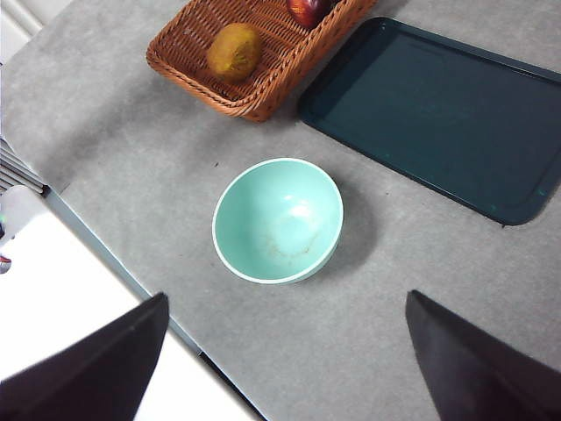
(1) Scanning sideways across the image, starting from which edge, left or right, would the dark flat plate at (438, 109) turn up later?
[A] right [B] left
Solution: B
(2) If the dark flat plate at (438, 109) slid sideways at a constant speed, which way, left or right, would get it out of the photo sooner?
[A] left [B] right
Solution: B
